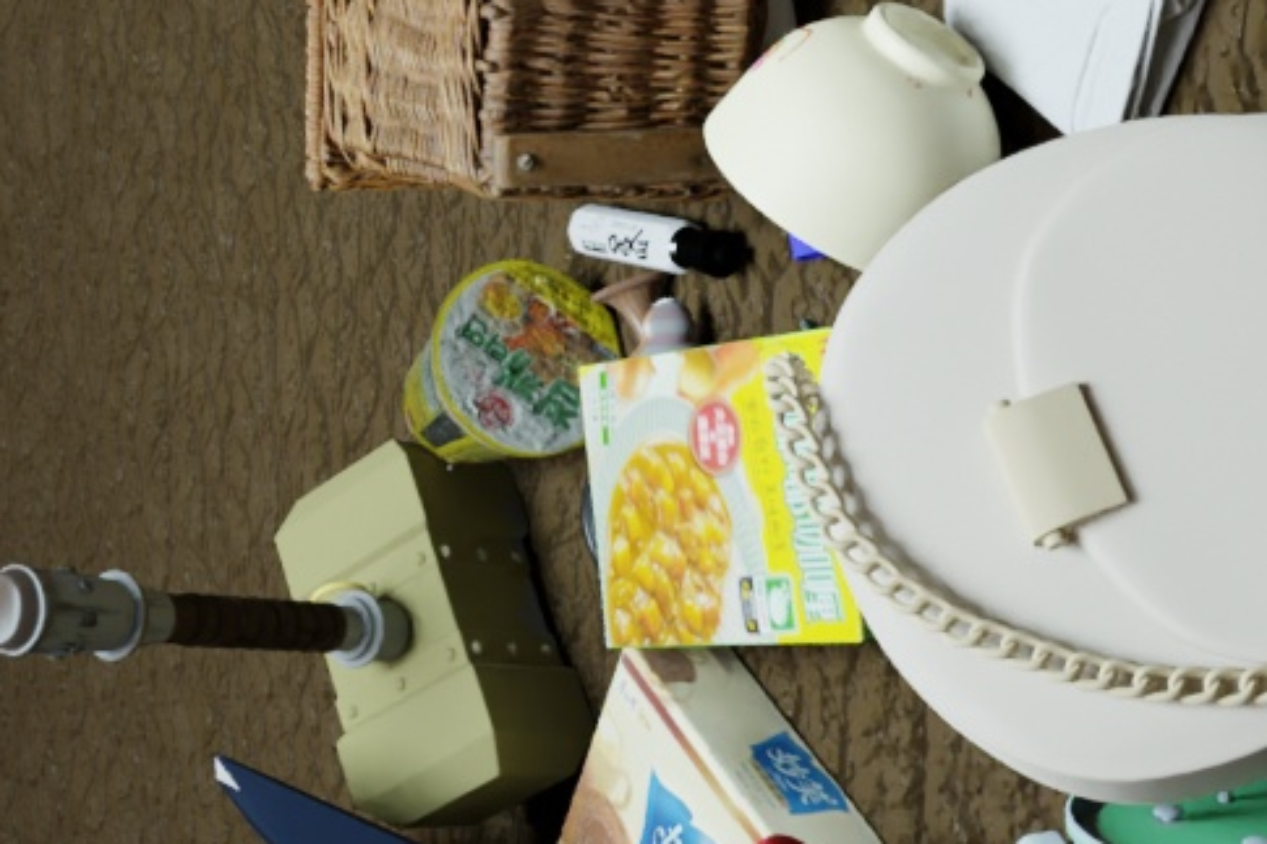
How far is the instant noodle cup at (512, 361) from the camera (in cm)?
121.7
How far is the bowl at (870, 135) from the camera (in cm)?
92.1
